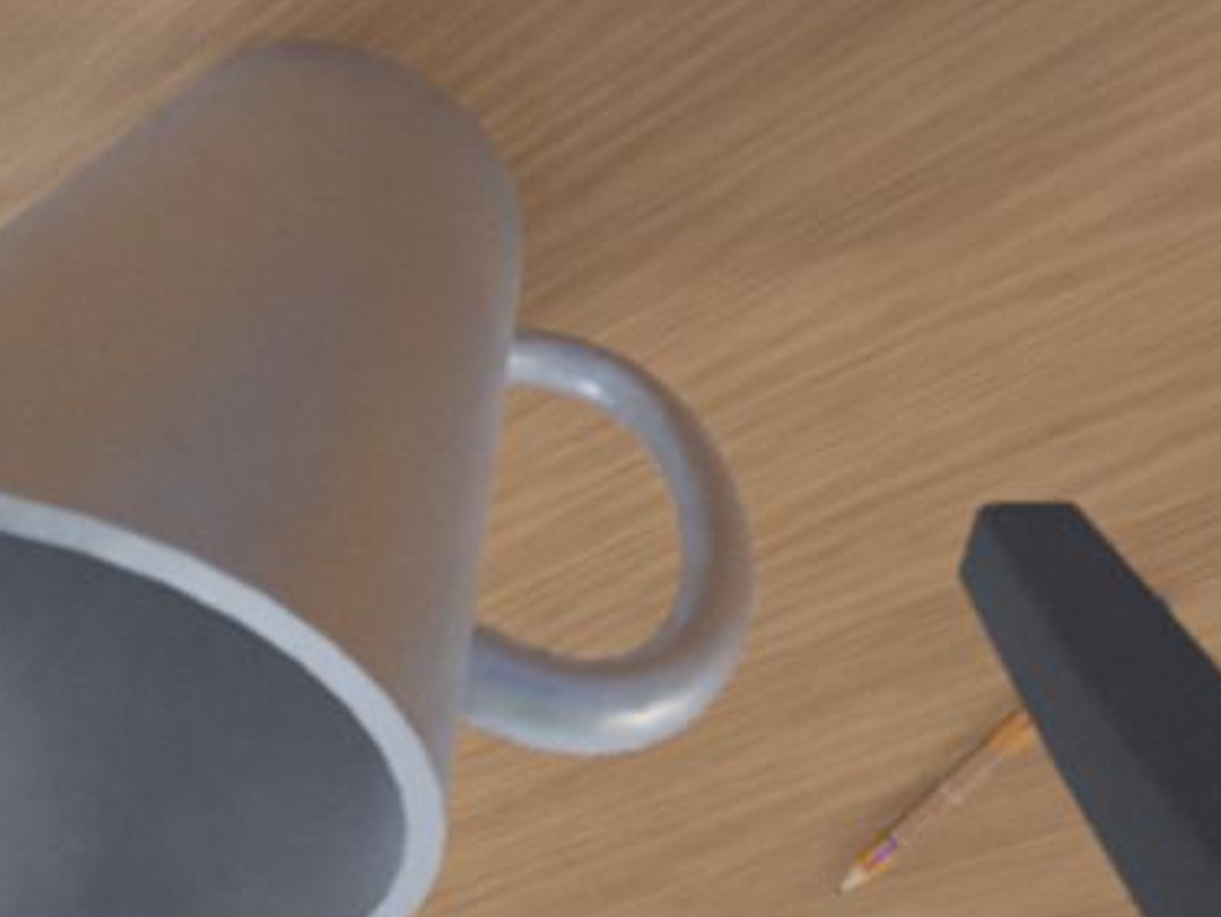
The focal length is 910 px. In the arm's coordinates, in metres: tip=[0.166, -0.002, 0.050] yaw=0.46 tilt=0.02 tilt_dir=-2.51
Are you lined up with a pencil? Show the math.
Pencil: pixel (944, 794)
Where the gripper would land: (524, 193)
Offset right in the picture ≈ 0.112 m
Offset up in the picture ≈ -0.174 m
Picture right, in the arm's axes = (cos(yaw), sin(yaw)) = (cos(0.46), sin(0.46)) = (0.896, 0.444)
Picture up, in the arm's axes = (-sin(yaw), cos(yaw)) = (-0.444, 0.896)
Move = offset right × picture right + offset up × picture up = 0.112 × (0.896, 0.444) + (-0.174) × (-0.444, 0.896) = (0.178, -0.106) m
Goal = tip + move = (0.166, -0.002) + (0.178, -0.106) = (0.344, -0.108) m
Length of the move = √(0.178² + (-0.106)²) = 0.207 m
Lined up (within 0.02 m)? 0.207 ≥ 0.02, so no
